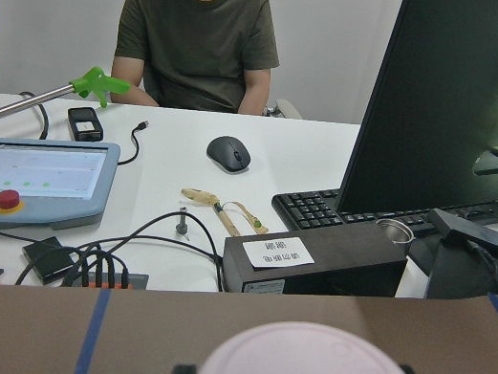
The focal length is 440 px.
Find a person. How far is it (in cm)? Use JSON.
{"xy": [197, 38], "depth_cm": 130.8}
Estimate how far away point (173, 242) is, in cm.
64.2
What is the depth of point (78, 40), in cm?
217.7
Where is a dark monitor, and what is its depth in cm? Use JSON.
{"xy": [462, 77], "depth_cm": 46.8}
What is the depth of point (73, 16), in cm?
212.6
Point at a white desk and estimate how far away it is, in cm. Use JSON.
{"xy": [166, 202], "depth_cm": 73.3}
